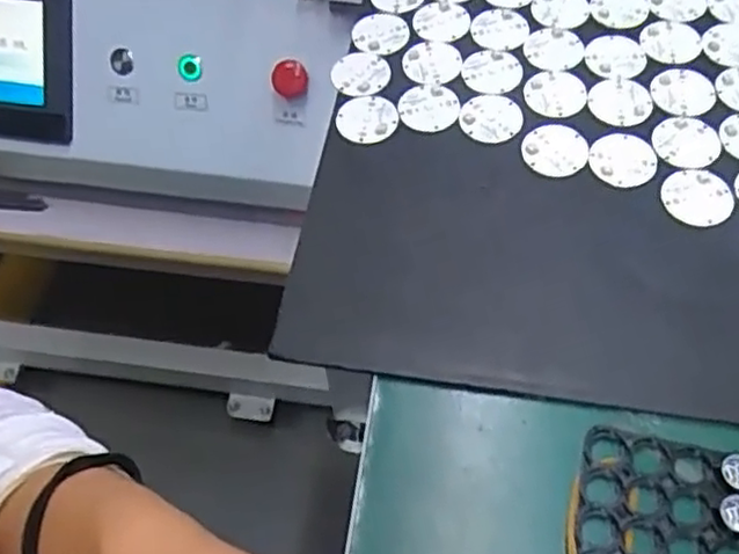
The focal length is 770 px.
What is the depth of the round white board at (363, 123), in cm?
49.2
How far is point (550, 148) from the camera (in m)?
0.467
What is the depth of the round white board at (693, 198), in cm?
44.6
